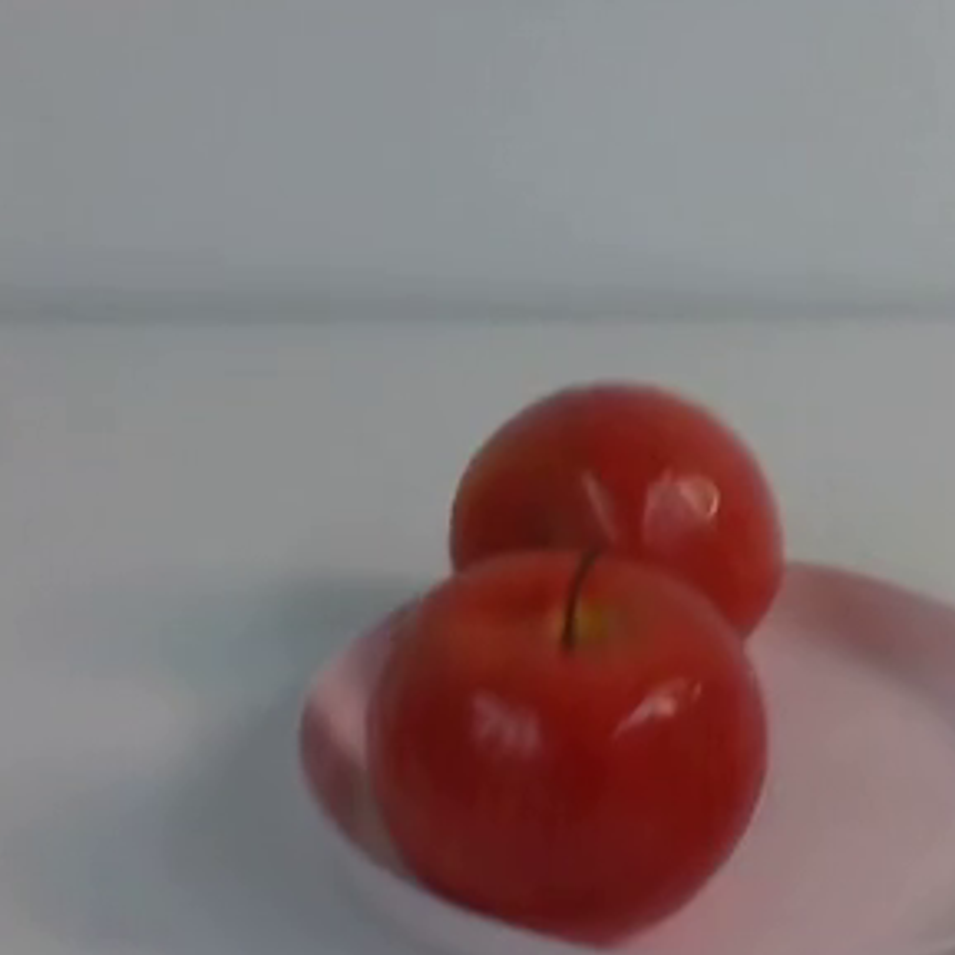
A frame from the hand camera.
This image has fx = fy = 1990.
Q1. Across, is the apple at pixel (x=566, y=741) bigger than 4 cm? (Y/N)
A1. Y.

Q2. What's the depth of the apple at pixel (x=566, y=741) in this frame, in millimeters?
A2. 370 mm.

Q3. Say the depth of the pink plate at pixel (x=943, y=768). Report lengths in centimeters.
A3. 46.7 cm.

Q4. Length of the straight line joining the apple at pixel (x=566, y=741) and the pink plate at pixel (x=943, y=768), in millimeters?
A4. 134 mm.

